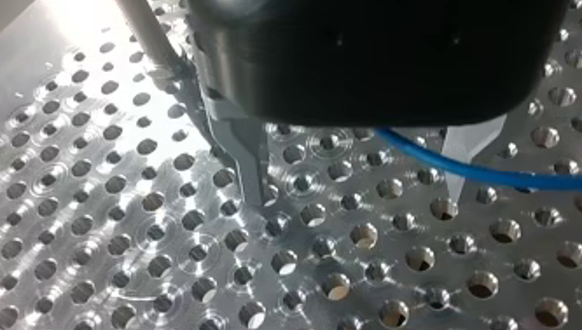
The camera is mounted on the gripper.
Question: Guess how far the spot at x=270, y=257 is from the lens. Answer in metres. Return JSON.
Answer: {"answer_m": 0.181}

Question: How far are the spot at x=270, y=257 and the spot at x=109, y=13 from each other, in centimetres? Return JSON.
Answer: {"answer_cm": 17.3}

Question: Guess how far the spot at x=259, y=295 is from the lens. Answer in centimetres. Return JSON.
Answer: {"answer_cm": 17.4}

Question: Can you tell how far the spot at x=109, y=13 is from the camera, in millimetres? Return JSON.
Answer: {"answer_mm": 282}

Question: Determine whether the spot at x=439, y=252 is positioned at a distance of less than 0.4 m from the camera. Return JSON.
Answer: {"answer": true}

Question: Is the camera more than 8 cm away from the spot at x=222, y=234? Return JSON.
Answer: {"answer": true}

